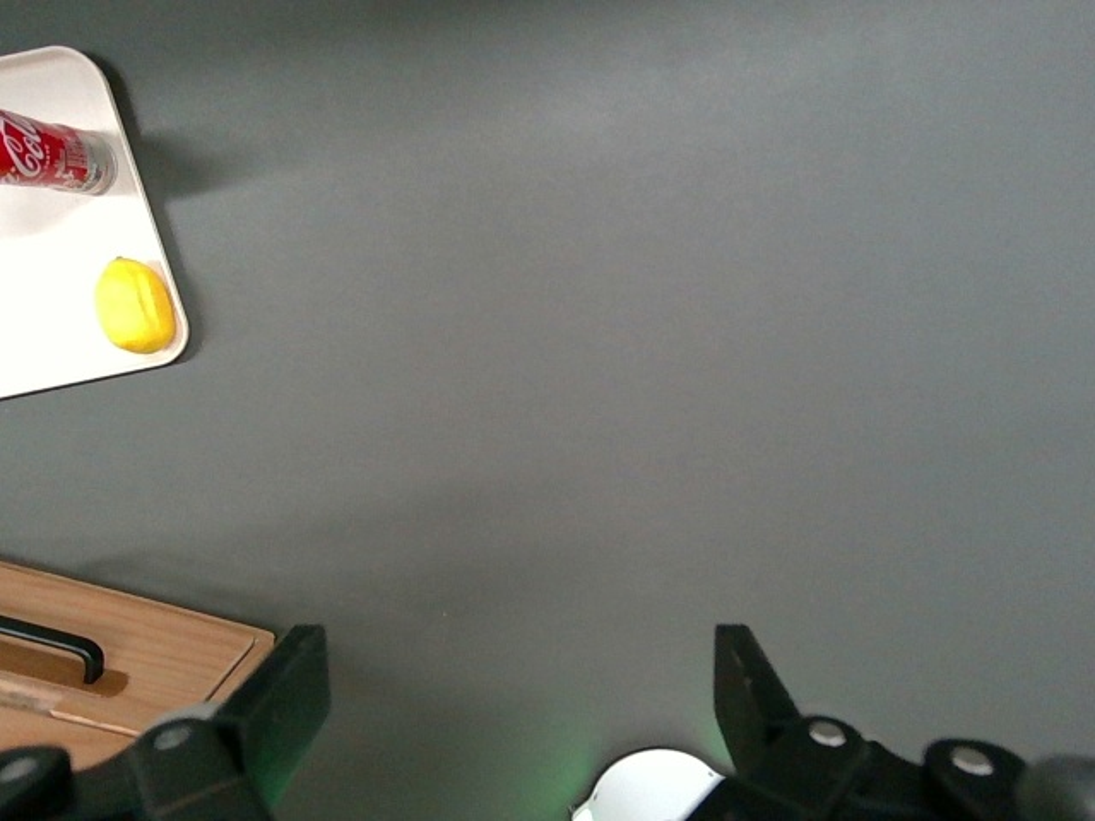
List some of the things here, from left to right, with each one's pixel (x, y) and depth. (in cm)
red soda can: [33, 153]; 49.0 cm
white tray: [53, 245]; 58.8 cm
yellow lemon: [134, 310]; 56.4 cm
wooden box: [159, 657]; 59.4 cm

